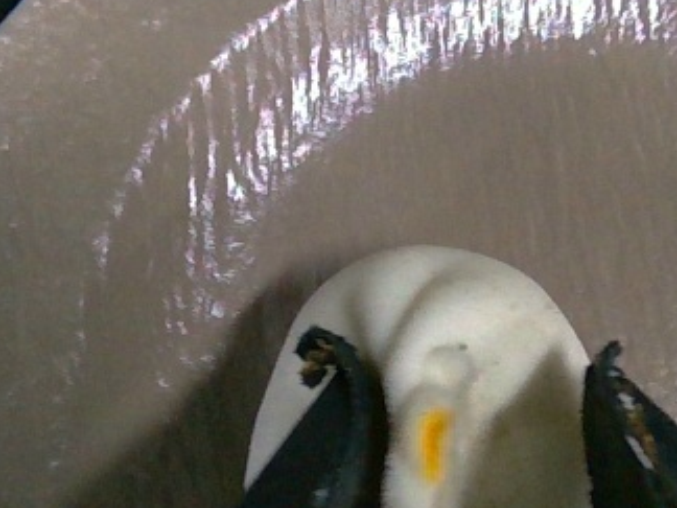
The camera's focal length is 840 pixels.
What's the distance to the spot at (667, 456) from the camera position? 77 millimetres
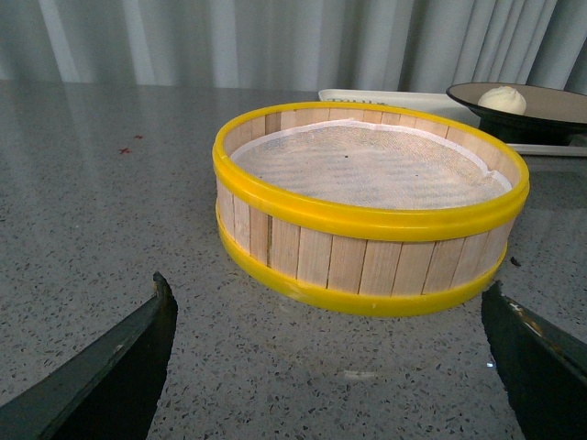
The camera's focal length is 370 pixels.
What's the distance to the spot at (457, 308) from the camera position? 215 millimetres
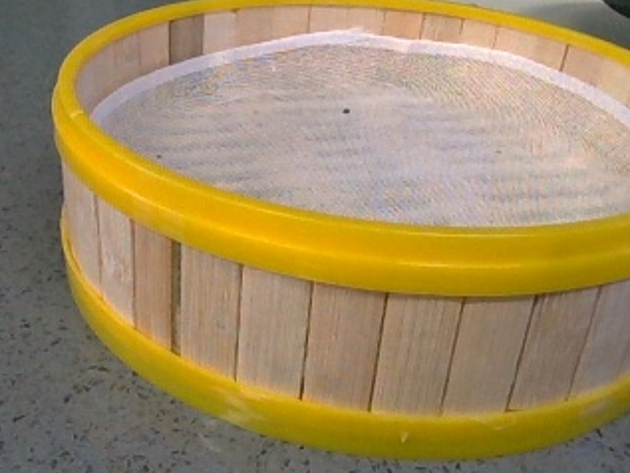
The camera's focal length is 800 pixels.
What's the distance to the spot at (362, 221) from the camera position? 180 millimetres
